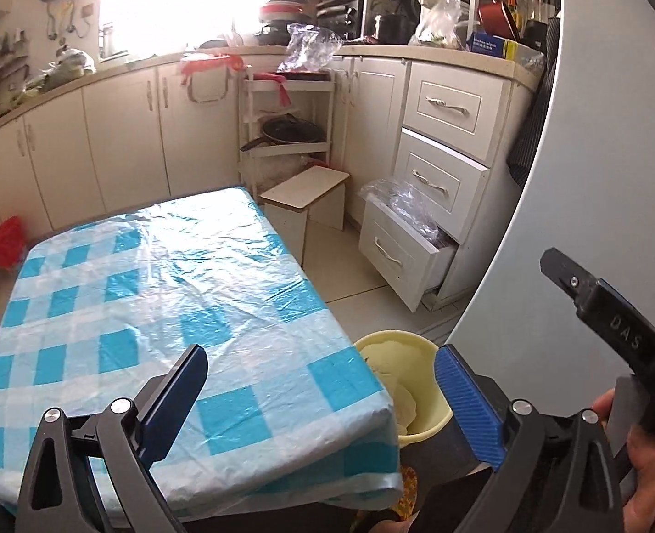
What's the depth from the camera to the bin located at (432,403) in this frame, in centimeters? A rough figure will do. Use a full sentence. The bin located at (432,403) has a depth from the camera of 50 cm.
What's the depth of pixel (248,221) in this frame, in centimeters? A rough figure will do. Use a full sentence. Pixel (248,221) has a depth from the camera of 45 cm.
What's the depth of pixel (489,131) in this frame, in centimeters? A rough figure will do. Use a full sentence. Pixel (489,131) has a depth from the camera of 51 cm.
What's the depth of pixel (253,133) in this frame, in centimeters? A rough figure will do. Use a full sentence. Pixel (253,133) has a depth from the camera of 110 cm.
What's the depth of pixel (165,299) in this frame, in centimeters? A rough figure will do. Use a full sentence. Pixel (165,299) has a depth from the camera of 31 cm.
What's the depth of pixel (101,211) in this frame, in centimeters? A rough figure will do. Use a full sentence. Pixel (101,211) has a depth from the camera of 107 cm.
